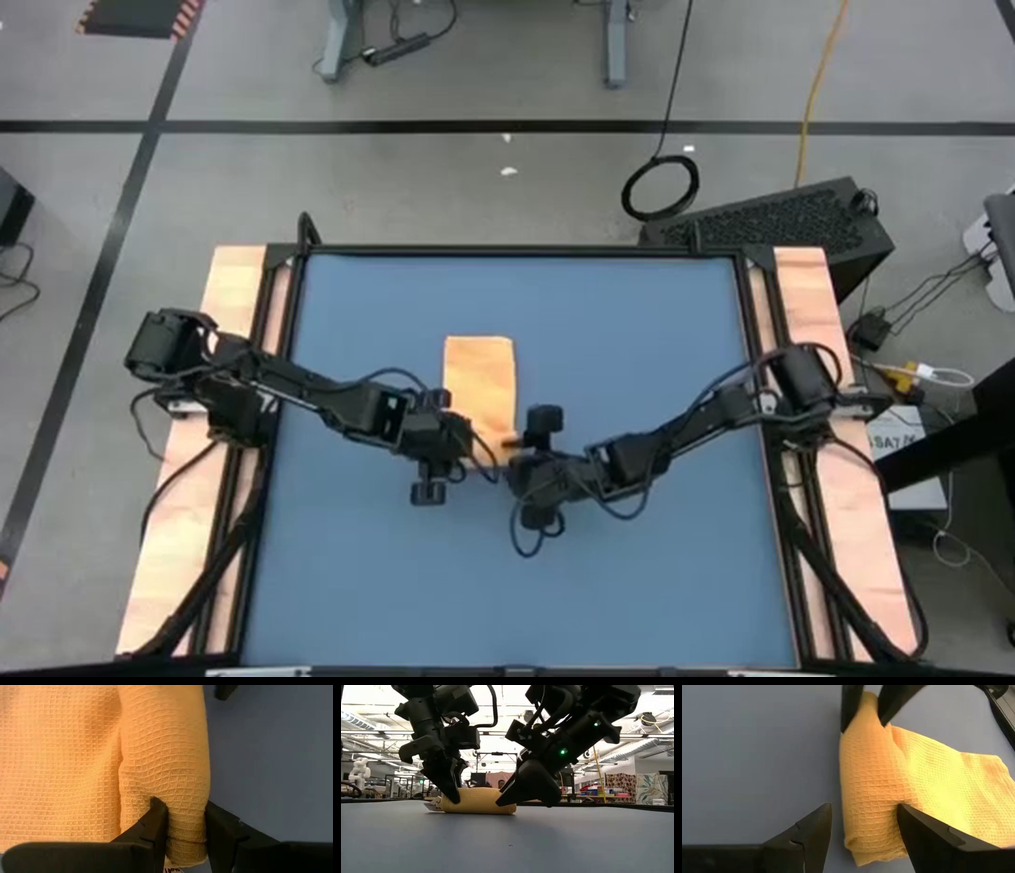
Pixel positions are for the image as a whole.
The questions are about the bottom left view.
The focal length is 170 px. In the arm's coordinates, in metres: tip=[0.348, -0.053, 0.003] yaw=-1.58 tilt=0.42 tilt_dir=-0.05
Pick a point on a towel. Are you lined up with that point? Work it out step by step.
Towel: pixel (161, 758)
Spot straight below the gripper: (183, 810)
Error right in the image ≈ -0.013 m
Error up in the image ≈ 0.029 m
Image right, in the arm's axes = (cos(yaw), sin(yaw)) = (cos(-1.58), sin(-1.58)) = (-0.009, -1.000)
Image up, in the arm's axes = (-sin(yaw), cos(yaw)) = (1.000, -0.009)
Move = error right · image right + error up · image up = -0.013 · (-0.009, -1.000) + 0.029 · (1.000, -0.009) = (0.029, 0.013) m
New position = tip + move = (0.348, -0.053) + (0.029, 0.013) = (0.377, -0.040) m
Length of the move = √(0.029² + 0.013²) = 0.032 m
Lined up (within 0.02 m)? 0.032 ≥ 0.02, so no
